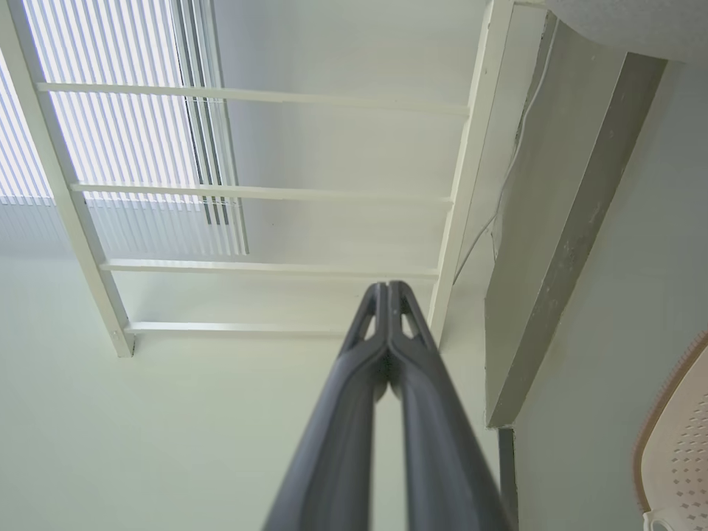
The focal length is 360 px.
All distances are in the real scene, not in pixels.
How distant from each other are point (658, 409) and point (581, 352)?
1.201 ft

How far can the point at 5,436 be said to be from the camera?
3.141ft

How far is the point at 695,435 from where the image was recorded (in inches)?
14.54

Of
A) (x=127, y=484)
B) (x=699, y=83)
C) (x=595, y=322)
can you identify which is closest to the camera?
(x=699, y=83)

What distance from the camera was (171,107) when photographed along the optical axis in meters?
0.800

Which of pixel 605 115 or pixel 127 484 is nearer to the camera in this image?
pixel 605 115

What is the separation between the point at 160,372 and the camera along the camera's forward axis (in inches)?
39.57

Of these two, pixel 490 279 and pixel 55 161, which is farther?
pixel 490 279

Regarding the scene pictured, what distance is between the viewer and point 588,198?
2.066 ft

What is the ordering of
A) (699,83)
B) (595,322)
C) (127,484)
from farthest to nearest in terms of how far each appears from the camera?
1. (127,484)
2. (595,322)
3. (699,83)

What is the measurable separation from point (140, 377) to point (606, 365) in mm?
1112

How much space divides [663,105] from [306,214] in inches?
32.37

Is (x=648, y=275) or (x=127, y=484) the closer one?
(x=648, y=275)

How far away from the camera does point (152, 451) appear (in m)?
0.951

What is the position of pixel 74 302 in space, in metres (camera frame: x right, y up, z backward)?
(-0.792, -0.103, -1.051)

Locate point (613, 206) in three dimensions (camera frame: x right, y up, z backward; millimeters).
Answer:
(476, 109, -627)

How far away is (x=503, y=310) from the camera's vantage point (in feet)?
3.047

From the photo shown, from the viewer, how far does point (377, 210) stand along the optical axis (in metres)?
1.044

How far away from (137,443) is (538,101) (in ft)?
4.229

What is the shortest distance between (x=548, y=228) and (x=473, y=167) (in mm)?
200

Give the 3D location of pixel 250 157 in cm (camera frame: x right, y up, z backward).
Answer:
(-27.1, 28.5, -96.5)

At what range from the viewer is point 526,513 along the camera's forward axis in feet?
2.966

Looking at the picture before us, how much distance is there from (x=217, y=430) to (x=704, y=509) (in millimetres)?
978
